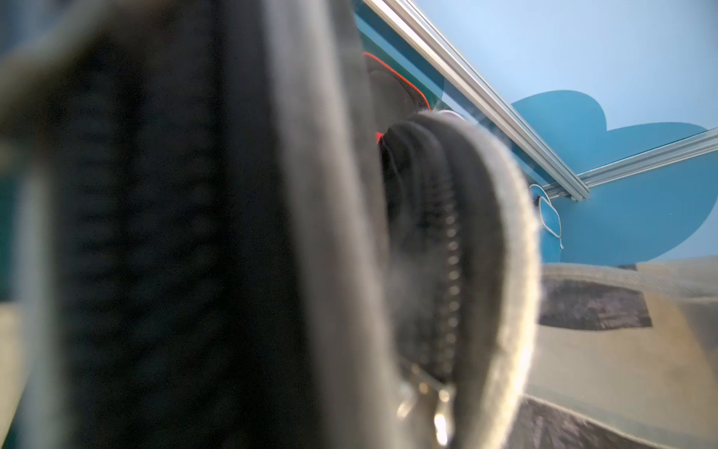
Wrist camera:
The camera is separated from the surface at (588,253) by 27 inches.
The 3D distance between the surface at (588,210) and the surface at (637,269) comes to 24 inches.
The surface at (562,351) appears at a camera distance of 9 inches.
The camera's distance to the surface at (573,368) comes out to 8 inches.
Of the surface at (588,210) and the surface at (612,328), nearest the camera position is the surface at (612,328).
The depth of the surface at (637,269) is 10 inches.
